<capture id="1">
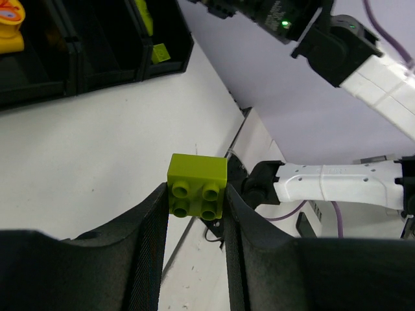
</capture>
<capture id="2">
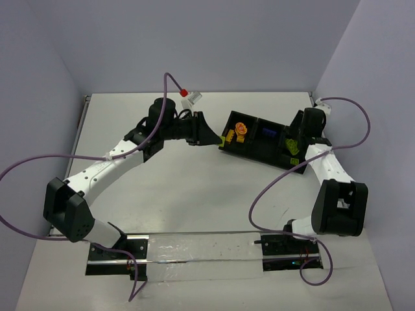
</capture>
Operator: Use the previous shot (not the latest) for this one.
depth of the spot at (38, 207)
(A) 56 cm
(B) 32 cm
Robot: B
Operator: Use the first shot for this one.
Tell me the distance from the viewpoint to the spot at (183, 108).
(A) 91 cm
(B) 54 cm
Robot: B
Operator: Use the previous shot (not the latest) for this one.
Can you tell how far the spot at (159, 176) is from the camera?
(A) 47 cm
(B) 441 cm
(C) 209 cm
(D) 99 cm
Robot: A
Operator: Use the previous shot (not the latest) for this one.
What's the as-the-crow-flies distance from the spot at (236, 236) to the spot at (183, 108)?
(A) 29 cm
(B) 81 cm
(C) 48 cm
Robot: C
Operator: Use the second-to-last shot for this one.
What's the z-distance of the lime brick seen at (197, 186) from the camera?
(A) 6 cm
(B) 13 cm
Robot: B
